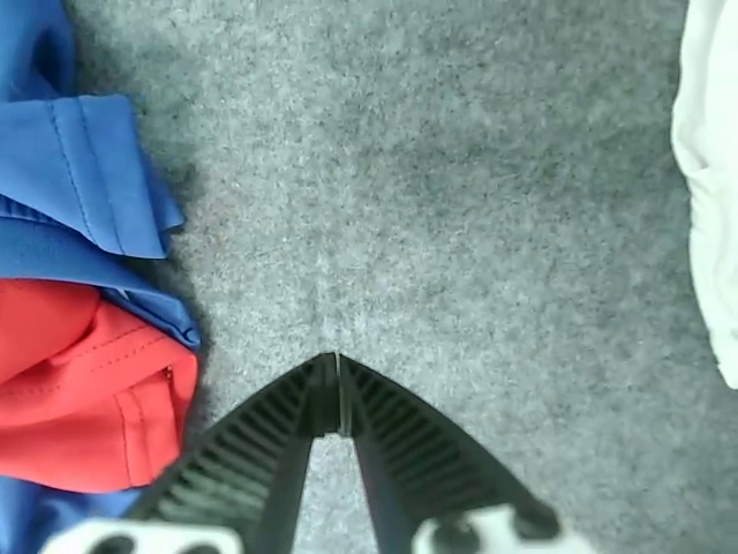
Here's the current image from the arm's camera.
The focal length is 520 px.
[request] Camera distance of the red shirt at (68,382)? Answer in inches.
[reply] Roughly 6 in from the viewpoint.
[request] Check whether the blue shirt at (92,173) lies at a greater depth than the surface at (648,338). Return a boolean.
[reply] false
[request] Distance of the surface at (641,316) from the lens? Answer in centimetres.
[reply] Depth: 18 cm.
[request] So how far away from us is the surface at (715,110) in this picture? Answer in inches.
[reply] Depth: 6 in.
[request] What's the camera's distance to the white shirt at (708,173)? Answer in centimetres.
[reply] About 17 cm from the camera.
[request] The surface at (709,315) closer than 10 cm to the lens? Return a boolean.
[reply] false
